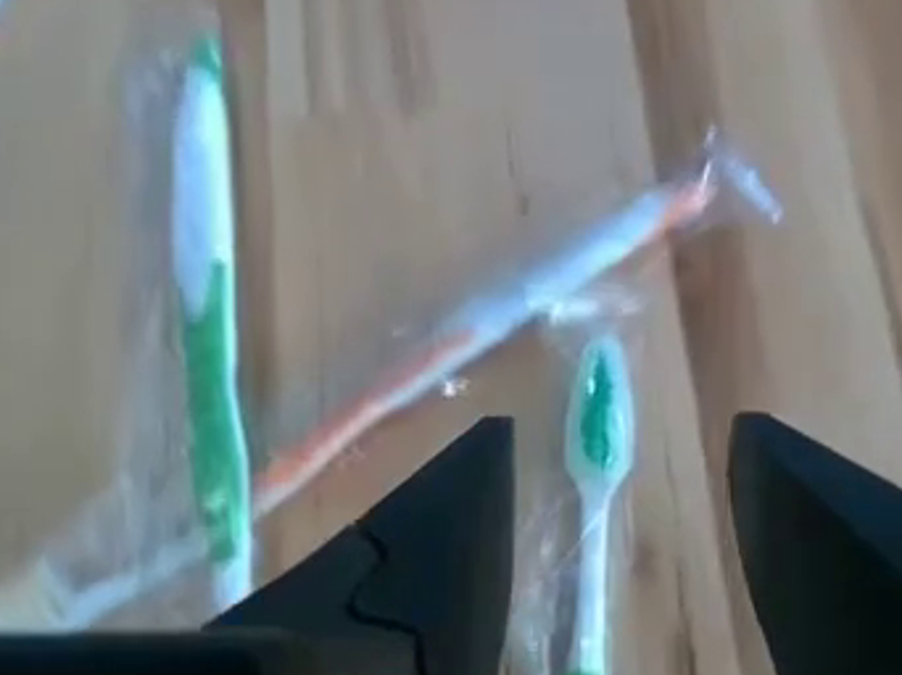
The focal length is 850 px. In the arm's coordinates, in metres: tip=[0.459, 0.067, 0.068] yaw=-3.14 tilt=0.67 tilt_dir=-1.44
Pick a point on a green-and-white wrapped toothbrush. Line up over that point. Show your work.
Green-and-white wrapped toothbrush: pixel (592, 520)
Going straight down, the gripper lands at: (640, 488)
Offset right in the image ≈ -0.010 m
Offset up in the image ≈ -0.006 m
Image right, in the arm's axes = (cos(yaw), sin(yaw)) = (cos(-3.14), sin(-3.14)) = (-1.000, -0.002)
Image up, in the arm's axes = (-sin(yaw), cos(yaw)) = (0.002, -1.000)
Move = offset right × image right + offset up × image up = -0.010 × (-1.000, -0.002) + (-0.006) × (0.002, -1.000) = (0.010, 0.006) m
New position = tip + move = (0.459, 0.067) + (0.010, 0.006) = (0.469, 0.073) m
Distance to move = √(0.010² + 0.006²) = 0.012 m
Lined up before moving (within 0.02 m)? 0.012 < 0.02, so yes
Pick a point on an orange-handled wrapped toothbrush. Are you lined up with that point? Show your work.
Orange-handled wrapped toothbrush: pixel (489, 325)
Going straight down, the gripper lands at: (640, 488)
Offset right in the image ≈ -0.031 m
Offset up in the image ≈ 0.032 m
Image right, in the arm's axes = (cos(yaw), sin(yaw)) = (cos(-3.14), sin(-3.14)) = (-1.000, -0.002)
Image up, in the arm's axes = (-sin(yaw), cos(yaw)) = (0.002, -1.000)
Move = offset right × image right + offset up × image up = -0.031 × (-1.000, -0.002) + 0.032 × (0.002, -1.000) = (0.031, -0.032) m
New position = tip + move = (0.459, 0.067) + (0.031, -0.032) = (0.490, 0.035) m
Distance to move = √(0.031² + (-0.032)²) = 0.045 m
Lined up (within 0.02 m)? 0.045 ≥ 0.02, so no
